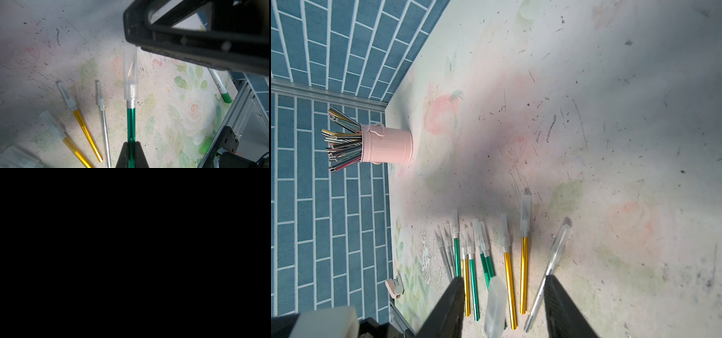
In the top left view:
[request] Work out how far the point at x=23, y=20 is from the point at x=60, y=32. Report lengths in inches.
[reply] 1.9 inches
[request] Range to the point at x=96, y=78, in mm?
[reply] 173 millimetres
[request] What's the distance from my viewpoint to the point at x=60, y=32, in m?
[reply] 0.159 metres
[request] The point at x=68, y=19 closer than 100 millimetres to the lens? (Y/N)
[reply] N
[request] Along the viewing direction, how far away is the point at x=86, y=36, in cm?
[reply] 17.3 centimetres
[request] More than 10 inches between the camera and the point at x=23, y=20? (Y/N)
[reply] N
